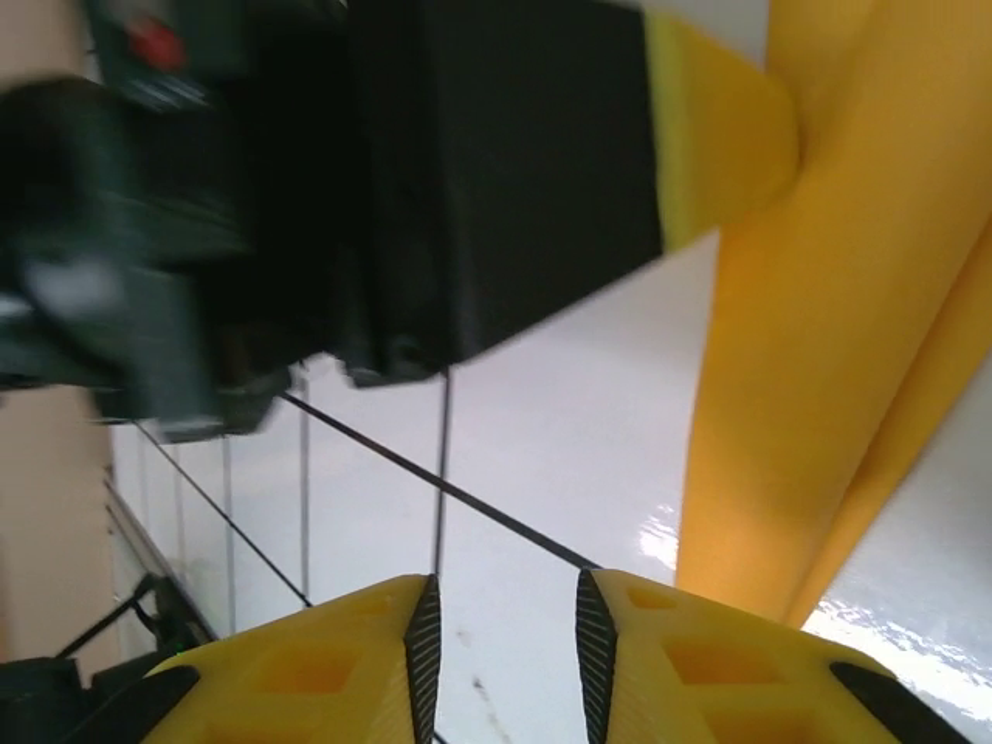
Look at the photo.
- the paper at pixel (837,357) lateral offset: Right: 5.9 centimeters.
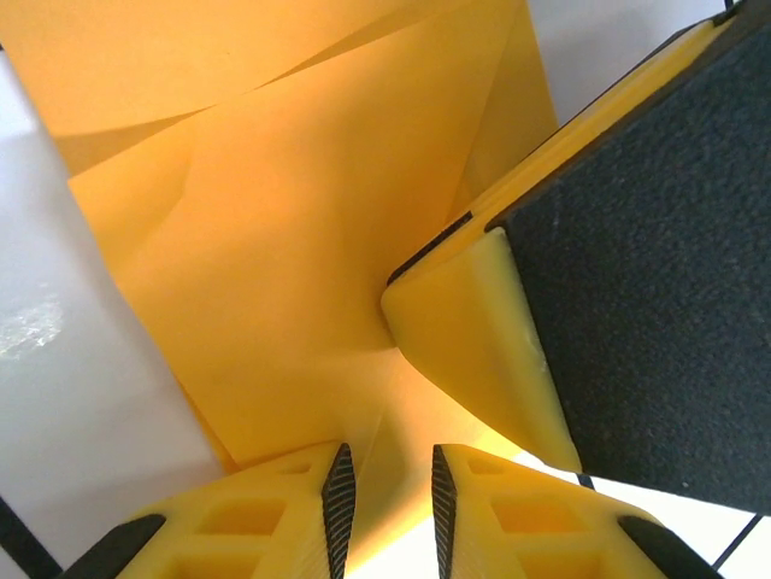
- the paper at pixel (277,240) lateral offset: Left: 2.0 centimeters.
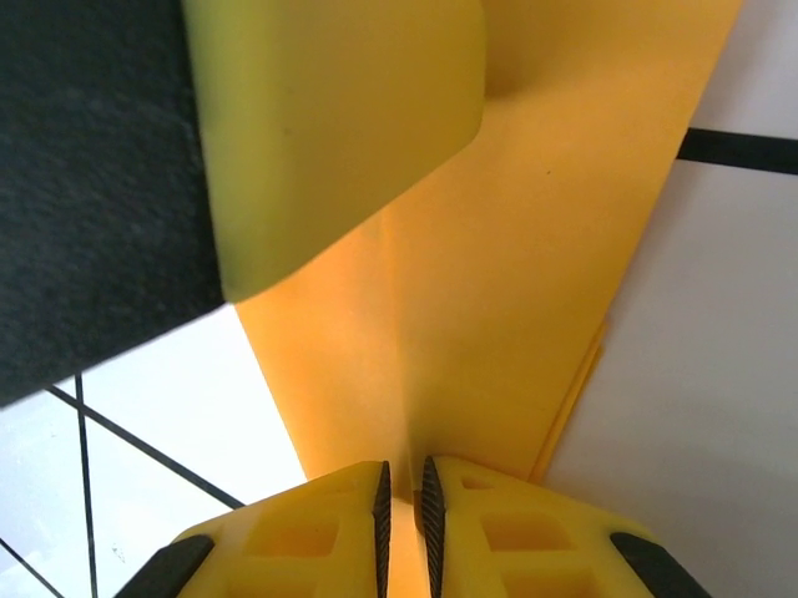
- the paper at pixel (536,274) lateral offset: Right: 1.8 centimeters.
